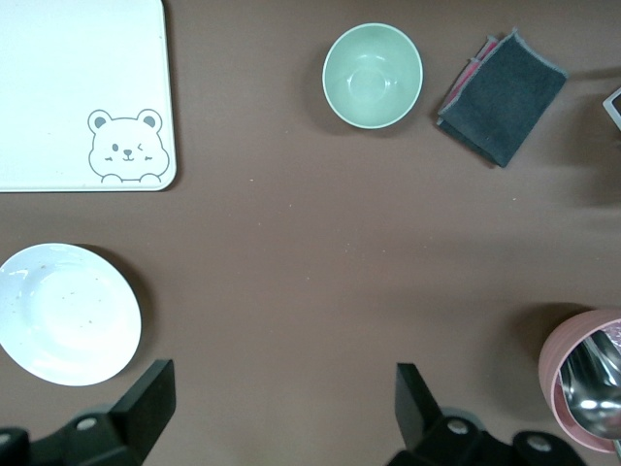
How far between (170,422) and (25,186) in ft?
1.41

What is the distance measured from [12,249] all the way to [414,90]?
0.62 meters

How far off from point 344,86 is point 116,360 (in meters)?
0.52

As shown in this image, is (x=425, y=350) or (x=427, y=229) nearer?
(x=427, y=229)

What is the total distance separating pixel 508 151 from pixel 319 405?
473 mm

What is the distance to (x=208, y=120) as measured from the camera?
20.34 inches

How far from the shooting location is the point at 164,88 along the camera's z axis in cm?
50.7

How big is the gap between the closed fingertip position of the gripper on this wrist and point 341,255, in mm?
392

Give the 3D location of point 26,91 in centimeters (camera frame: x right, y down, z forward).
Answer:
(-39.5, -19.7, 51.4)

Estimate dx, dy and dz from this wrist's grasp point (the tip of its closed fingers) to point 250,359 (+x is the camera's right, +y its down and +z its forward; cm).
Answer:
(-8.7, 13.7, 42.6)

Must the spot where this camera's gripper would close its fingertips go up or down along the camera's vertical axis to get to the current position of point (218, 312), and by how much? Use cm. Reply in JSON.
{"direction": "down", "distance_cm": 5.9}

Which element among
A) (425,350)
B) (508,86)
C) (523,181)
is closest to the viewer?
(508,86)

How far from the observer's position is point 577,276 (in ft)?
1.79

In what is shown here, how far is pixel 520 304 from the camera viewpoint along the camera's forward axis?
55.9 cm

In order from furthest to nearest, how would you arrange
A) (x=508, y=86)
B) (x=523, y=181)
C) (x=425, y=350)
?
(x=425, y=350) → (x=523, y=181) → (x=508, y=86)

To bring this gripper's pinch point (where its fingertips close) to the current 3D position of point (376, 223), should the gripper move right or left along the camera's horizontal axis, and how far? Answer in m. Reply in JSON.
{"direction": "right", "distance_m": 0.102}

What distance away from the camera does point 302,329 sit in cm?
57.7

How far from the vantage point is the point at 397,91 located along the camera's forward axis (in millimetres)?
483

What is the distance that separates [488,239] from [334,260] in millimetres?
225

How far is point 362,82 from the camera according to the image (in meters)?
0.49

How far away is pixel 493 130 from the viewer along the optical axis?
1.616 ft

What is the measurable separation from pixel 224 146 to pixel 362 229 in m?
0.23

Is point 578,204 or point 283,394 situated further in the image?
point 283,394

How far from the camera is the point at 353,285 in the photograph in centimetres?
56.0

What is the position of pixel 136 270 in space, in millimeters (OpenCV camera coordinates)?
(-267, 54, 565)

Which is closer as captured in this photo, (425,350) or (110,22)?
(110,22)

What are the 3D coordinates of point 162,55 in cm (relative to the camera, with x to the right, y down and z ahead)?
(-20.1, -23.9, 49.9)
